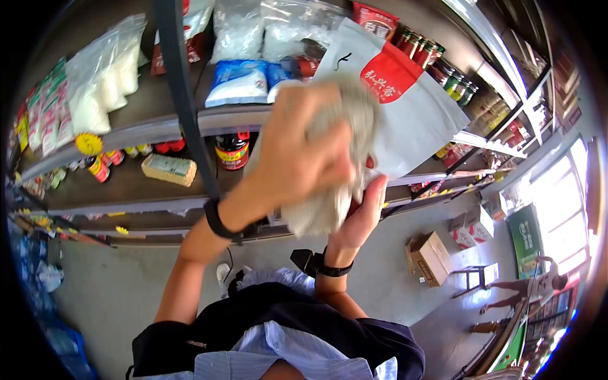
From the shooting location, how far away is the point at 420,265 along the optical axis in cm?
145.9

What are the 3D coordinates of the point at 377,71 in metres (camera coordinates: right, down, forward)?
(0.066, -0.101, 0.142)

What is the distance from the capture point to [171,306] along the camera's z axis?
0.552 ft

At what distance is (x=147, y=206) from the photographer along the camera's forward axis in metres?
0.761

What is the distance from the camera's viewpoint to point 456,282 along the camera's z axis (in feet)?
4.923

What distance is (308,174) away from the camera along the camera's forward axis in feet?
0.495

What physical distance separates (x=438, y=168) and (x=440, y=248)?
1013 mm

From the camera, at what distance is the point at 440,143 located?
0.131 metres

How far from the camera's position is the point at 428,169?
991 millimetres

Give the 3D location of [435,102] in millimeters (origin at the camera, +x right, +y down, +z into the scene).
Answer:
(107, -68, 120)

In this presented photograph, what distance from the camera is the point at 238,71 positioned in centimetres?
34.4

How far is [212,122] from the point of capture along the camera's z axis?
0.324 metres

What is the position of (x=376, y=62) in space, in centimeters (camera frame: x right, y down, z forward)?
(6.6, -11.1, 14.0)

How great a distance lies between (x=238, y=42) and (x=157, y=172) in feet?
1.586

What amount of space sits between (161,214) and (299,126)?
109.4cm

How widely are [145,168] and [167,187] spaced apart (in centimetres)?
19.3

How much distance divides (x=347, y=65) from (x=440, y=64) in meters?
0.728
